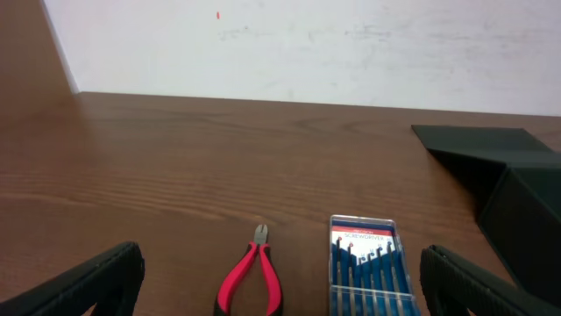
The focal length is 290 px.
The vector from the pliers near (273, 279) to the spot at (216, 244) has a length of 8 centimetres.
From the viewpoint of this photo, the spot at (439, 25) is 49 centimetres away.
The image puts the pliers near (273, 279) at a depth of 25 centimetres.
